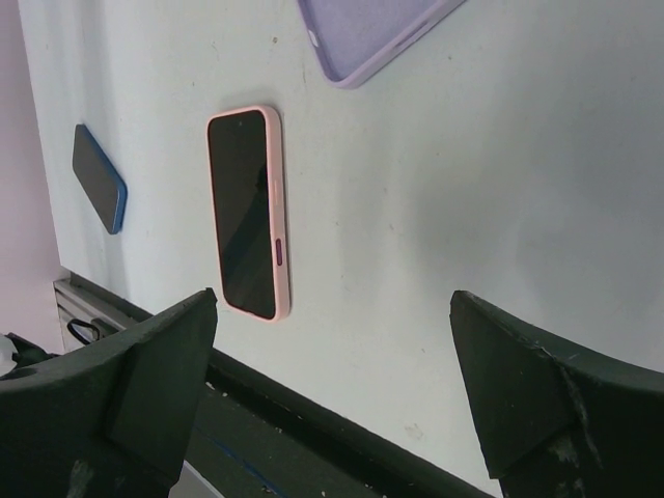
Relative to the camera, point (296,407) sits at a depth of 12.6 inches.
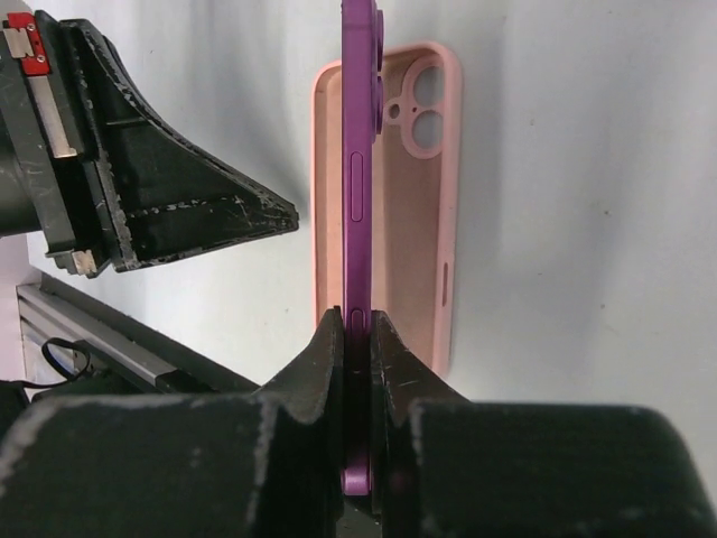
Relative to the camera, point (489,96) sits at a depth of 6.7 inches.
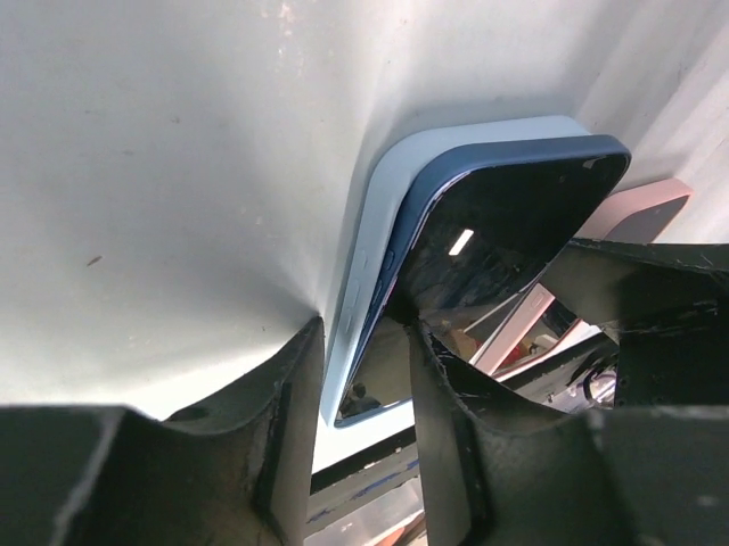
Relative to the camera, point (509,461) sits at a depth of 1.9 inches.
